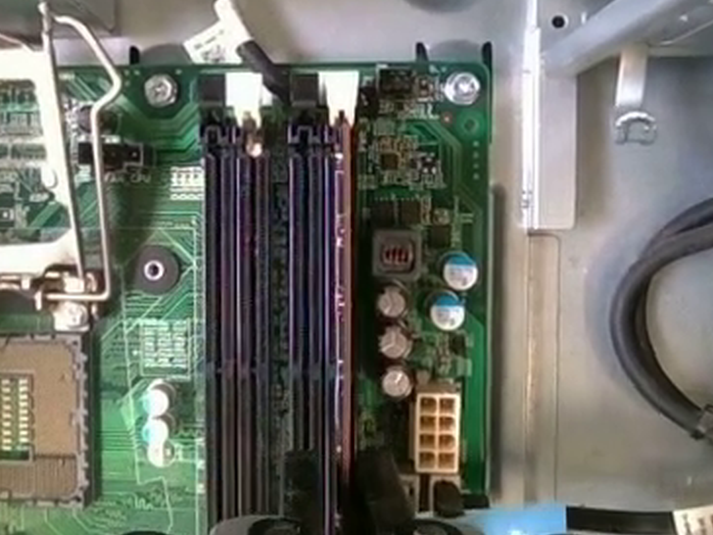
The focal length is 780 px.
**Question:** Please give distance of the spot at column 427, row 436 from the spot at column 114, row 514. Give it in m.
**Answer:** It's about 0.080 m.

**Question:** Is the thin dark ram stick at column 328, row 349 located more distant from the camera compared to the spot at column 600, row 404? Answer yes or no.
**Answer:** No.

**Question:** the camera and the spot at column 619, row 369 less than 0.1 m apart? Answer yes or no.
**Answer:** No.

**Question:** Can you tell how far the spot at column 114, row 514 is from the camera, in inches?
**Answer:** It's roughly 7.5 in from the lens.

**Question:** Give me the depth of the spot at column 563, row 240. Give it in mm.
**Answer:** The camera is 204 mm from the spot at column 563, row 240.

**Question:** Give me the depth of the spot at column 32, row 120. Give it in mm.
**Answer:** 182 mm, roughly.

